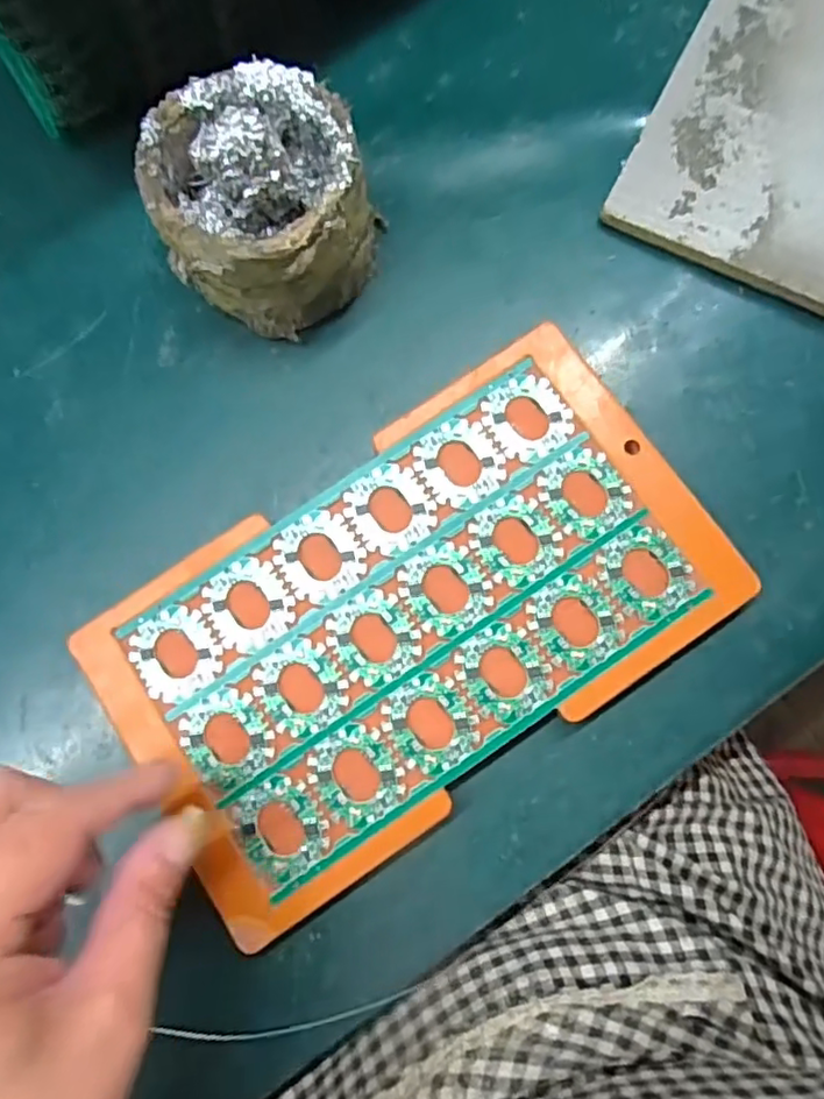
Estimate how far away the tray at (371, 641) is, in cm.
26.8
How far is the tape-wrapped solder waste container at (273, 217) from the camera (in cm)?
27.8
